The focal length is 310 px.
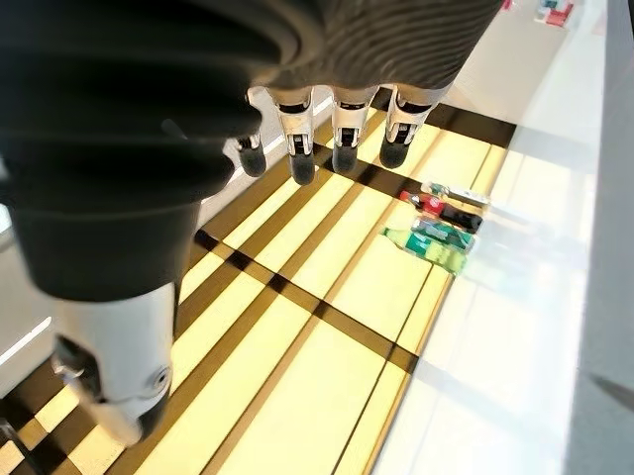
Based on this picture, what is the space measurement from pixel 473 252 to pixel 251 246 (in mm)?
579

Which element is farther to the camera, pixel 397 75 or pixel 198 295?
pixel 198 295

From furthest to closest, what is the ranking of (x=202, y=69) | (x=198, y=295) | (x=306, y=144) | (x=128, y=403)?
1. (x=198, y=295)
2. (x=306, y=144)
3. (x=128, y=403)
4. (x=202, y=69)

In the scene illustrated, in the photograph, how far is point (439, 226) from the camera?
77.1 centimetres

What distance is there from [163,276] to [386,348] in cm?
70.0

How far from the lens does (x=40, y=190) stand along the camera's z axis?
0.173 ft

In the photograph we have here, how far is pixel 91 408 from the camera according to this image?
0.256 feet

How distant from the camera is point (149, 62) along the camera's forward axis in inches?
2.01

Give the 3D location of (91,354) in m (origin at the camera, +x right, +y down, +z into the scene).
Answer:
(-0.048, 0.023, 0.071)

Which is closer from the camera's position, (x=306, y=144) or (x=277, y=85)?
(x=277, y=85)

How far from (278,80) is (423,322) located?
0.729 metres

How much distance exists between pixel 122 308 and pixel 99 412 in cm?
3.2

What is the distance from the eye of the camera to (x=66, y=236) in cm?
5.8

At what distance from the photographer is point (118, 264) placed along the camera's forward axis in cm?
6.4

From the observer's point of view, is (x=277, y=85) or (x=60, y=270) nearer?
(x=60, y=270)

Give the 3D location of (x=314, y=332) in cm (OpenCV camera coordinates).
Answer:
(3.0, 18.9, 75.4)

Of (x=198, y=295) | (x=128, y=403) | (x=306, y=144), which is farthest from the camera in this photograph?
(x=198, y=295)

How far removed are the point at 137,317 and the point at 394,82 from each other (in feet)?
0.308

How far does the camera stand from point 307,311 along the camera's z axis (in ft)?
2.580

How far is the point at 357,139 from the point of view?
0.599 feet

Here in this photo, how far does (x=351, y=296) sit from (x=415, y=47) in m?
0.742

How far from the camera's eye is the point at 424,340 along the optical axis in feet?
2.281

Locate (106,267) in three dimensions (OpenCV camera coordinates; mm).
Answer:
(-39, 3, 63)
